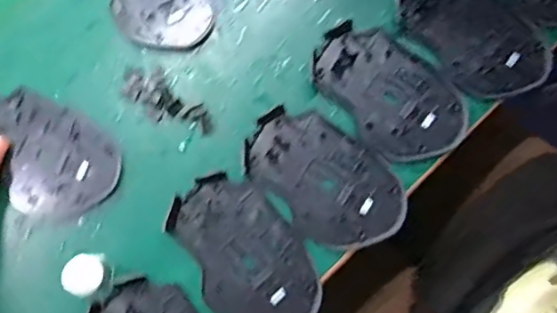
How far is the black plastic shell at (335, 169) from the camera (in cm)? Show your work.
Edges: (261, 116), (384, 239)
Actual size ~ 12.1 cm
Apparent size = sqrt((384 - 261)**2 + (239 - 116)**2) = 174 px
Focal length ~ 510 px
Depth = focal length * actual size / apparent size = 510 * 12.1 / 174 = 35.5 cm
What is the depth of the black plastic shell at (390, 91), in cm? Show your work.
Edges: (324, 35), (453, 148)
Actual size ~ 12.4 cm
Apparent size = sqrt((453 - 324)**2 + (148 - 35)**2) = 171 px
Depth = focal length * actual size / apparent size = 510 * 12.4 / 171 = 37.0 cm
